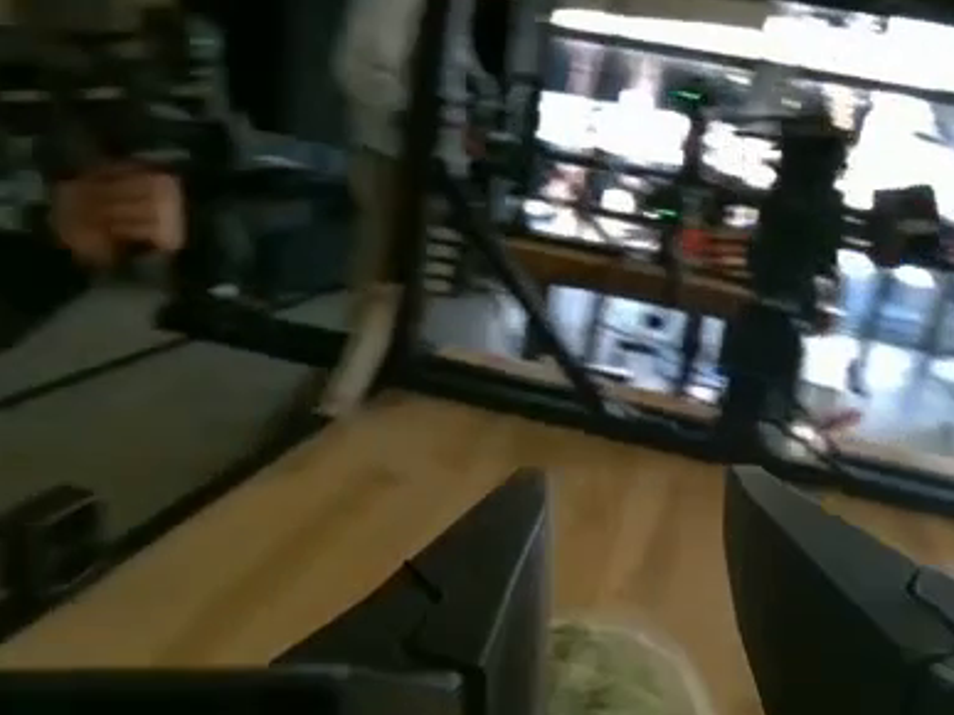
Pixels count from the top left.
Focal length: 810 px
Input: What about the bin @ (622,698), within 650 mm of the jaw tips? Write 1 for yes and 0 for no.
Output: 1
